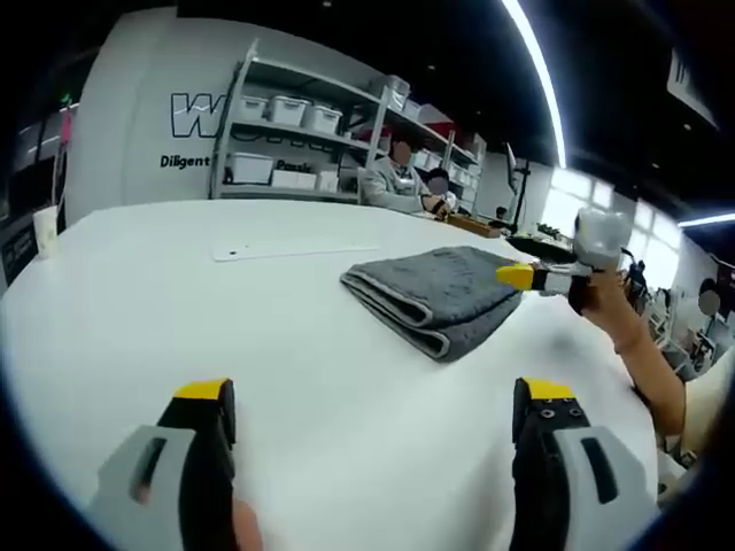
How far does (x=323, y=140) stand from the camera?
2.19 meters

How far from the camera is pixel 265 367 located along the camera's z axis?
0.15 m

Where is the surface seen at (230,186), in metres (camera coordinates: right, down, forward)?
(-1.170, -0.738, 1.649)

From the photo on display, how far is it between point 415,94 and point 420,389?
424.2 centimetres

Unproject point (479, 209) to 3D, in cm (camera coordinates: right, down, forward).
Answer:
(239.2, -150.4, 495.2)

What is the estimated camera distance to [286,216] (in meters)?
0.61

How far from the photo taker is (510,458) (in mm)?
104

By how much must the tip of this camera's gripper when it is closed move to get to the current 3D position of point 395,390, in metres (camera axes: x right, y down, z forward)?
(0.018, 0.029, 0.032)

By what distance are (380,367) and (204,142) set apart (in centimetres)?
253.6

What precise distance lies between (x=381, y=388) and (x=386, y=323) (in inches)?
3.32

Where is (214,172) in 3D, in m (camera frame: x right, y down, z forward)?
(-1.534, -1.002, 1.826)

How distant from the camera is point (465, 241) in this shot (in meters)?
0.84

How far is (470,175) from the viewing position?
397.3 centimetres

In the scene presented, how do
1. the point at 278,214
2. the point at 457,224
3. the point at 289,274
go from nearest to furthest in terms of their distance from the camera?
the point at 289,274 < the point at 278,214 < the point at 457,224

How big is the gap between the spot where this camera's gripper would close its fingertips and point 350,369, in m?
0.05

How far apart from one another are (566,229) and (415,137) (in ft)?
12.35

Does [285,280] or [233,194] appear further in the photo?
[233,194]

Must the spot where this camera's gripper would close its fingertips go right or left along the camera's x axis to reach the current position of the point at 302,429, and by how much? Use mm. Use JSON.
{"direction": "left", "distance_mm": 37}

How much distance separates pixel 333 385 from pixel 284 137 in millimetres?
2666

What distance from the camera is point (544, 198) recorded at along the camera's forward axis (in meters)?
4.19

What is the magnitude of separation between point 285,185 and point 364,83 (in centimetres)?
186.9

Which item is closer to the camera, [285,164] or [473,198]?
[285,164]

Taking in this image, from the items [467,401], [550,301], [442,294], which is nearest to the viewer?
[467,401]

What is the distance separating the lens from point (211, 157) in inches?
68.89

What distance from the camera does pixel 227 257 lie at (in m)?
0.29

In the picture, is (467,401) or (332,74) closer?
(467,401)

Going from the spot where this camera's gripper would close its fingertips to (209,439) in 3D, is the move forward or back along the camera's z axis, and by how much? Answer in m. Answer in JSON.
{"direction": "back", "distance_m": 0.070}
